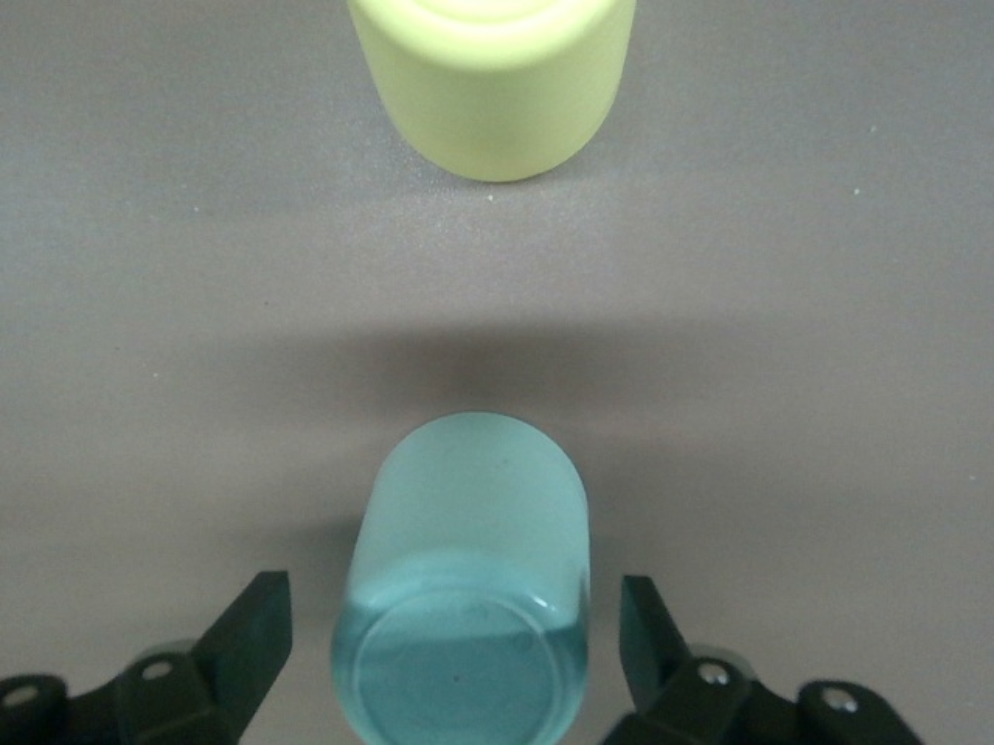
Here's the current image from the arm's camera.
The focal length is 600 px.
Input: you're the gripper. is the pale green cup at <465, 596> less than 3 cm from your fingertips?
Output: No
